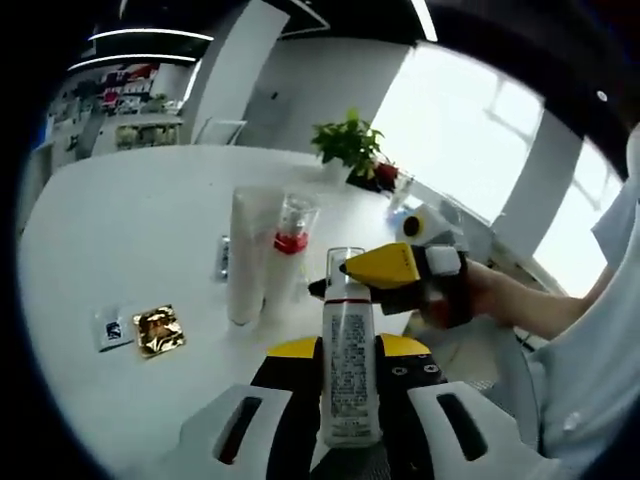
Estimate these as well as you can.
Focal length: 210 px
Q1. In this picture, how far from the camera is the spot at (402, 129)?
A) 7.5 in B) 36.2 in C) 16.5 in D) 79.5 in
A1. D)

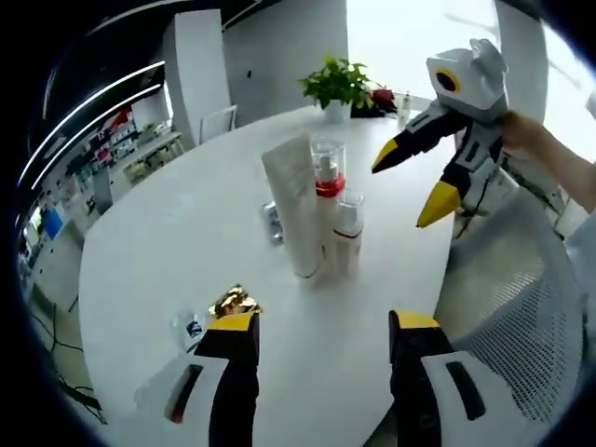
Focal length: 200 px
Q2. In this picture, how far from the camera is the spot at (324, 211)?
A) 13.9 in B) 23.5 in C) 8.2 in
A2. C)

